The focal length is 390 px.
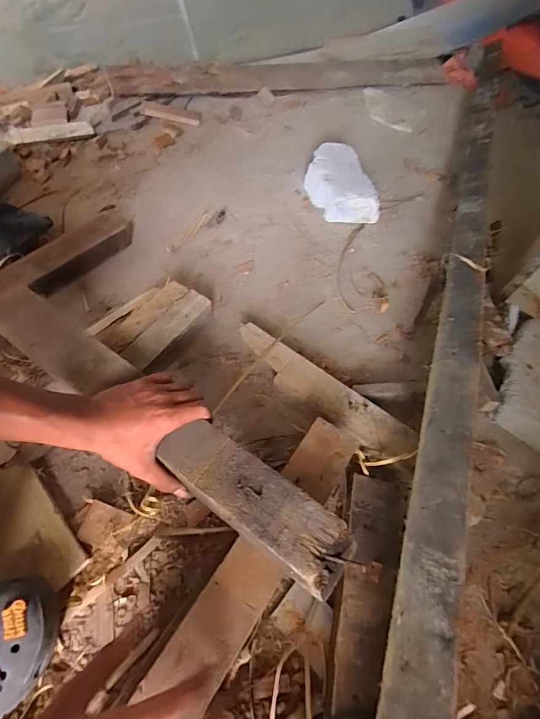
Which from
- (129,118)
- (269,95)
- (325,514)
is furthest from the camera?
(269,95)

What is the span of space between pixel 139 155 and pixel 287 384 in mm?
679

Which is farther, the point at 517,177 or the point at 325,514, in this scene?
the point at 517,177

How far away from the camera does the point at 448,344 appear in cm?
55.6

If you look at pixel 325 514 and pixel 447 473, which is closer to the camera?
pixel 325 514

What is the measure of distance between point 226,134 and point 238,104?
5.92 inches

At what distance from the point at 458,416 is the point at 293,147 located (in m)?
0.85

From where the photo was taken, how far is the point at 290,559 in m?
0.38

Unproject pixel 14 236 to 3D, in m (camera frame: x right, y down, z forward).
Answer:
(-0.438, -0.212, 0.634)

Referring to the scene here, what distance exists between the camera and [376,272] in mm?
768

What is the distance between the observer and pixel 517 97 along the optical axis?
47.90 inches

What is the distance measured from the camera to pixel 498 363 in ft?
2.20

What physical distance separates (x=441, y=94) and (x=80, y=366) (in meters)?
1.41

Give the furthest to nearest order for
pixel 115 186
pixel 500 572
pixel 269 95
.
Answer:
1. pixel 269 95
2. pixel 115 186
3. pixel 500 572

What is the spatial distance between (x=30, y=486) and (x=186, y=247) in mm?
472

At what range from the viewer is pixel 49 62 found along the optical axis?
0.98 metres

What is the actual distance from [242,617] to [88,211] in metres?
0.75

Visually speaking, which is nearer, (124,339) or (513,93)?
(124,339)

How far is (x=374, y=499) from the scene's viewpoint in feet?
1.63

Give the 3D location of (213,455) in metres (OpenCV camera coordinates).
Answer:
(-0.061, 0.102, 0.424)

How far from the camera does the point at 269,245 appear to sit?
0.77 m

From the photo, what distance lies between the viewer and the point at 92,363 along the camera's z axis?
474mm

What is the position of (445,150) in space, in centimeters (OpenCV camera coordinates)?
(48.7, -58.6, 107.0)
